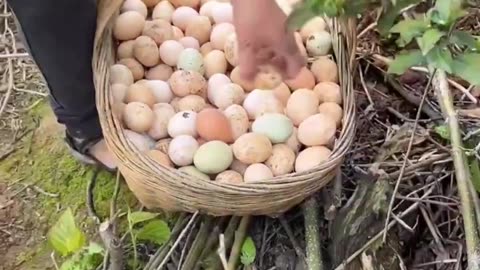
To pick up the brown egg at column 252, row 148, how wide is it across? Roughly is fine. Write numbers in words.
Four centimetres.

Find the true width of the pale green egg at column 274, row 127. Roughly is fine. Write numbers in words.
Four centimetres.

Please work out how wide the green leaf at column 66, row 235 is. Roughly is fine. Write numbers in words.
Five centimetres.

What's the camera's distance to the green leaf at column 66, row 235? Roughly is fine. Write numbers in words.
One hundred ninety-two centimetres.

